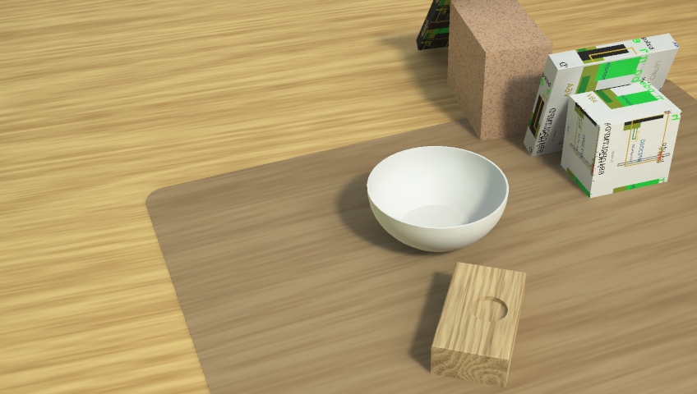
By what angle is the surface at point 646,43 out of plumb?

About 75 degrees

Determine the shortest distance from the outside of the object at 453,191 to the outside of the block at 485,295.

About 15 mm

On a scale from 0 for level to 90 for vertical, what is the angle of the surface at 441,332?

About 0 degrees

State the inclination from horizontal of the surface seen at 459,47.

About 90 degrees

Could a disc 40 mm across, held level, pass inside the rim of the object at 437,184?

Yes

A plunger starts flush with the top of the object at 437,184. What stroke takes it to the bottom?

About 33 mm

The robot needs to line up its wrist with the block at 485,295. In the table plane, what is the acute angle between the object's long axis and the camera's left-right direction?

About 74 degrees

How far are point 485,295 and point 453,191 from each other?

About 114 mm

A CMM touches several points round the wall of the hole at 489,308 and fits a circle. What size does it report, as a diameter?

About 20 mm

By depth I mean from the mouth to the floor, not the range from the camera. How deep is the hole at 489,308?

About 3 mm

